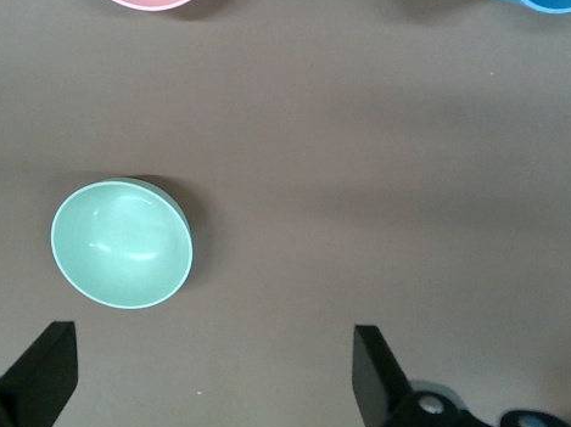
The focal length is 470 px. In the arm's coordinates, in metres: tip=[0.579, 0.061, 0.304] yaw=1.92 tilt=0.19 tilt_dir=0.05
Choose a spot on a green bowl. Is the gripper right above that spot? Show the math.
Green bowl: at (121, 234)
Where the gripper would land: (253, 132)
Error right in the image ≈ -0.139 m
Error up in the image ≈ -0.109 m
Image right, in the arm's axes = (cos(yaw), sin(yaw)) = (cos(1.92), sin(1.92)) = (-0.342, 0.940)
Image up, in the arm's axes = (-sin(yaw), cos(yaw)) = (-0.940, -0.342)
Move = error right × image right + error up × image up = -0.139 × (-0.342, 0.940) + (-0.109) × (-0.940, -0.342) = (0.150, -0.093) m
Goal = tip + move = (0.579, 0.061) + (0.150, -0.093) = (0.729, -0.032) m
Distance to move = √(0.150² + (-0.093)²) = 0.176 m
Lined up (within 0.02 m)? 0.176 ≥ 0.02, so no
